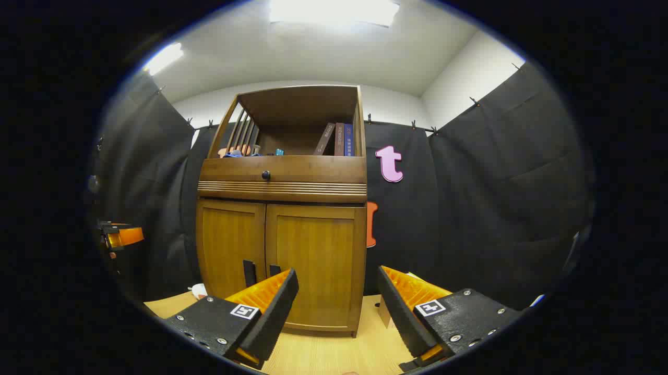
If I'm looking through this camera, how far away is pixel (360, 307)? Roughly is fine. Spell it out. Thirty-nine centimetres
Which is the more faraway one, pixel (394, 242) or pixel (424, 91)? Pixel (424, 91)
what depth is pixel (407, 246) at
Roughly is fine. Spell it out. One hundred one centimetres
What is the distance between pixel (320, 132) and pixel (407, 246), measured point to point? Roughly is fine. Spell it out. One hundred two centimetres
Please report the distance between the lens and pixel (427, 145). Roughly is fine. Spell it out. One hundred twenty-two centimetres
Tell me the distance from the camera to pixel (194, 177). Roughly is fine. Spell it out. Eighty-one centimetres
What is the distance between the camera and pixel (320, 132)? Roughly is fine. Spell it out. Ninety-four centimetres
Quick check: how far is pixel (427, 145) from pixel (424, 91)? Roughly is fine. Spell it out. One hundred eighty-three centimetres
